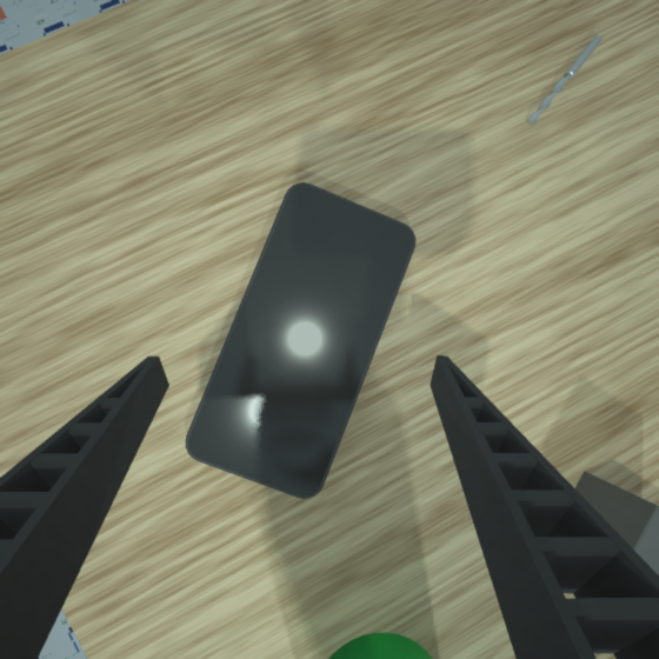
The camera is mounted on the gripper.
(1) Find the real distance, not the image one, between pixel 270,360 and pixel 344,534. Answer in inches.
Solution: The distance is about 4.1 in.
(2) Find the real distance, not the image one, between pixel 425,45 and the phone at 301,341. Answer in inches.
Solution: The distance is about 7.4 in.
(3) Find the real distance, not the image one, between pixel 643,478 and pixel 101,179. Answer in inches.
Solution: The distance is about 13.8 in.
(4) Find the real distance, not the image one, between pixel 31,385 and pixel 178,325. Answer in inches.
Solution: The distance is about 3.2 in.
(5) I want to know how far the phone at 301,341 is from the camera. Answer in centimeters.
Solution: About 18.0 cm from the camera.
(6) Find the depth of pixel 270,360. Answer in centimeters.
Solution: Roughly 17.9 cm from the viewpoint.
